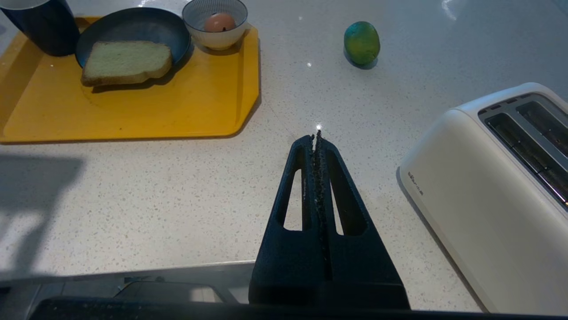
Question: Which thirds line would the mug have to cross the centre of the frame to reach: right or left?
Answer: right

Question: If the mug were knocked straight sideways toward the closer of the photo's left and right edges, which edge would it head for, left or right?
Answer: left

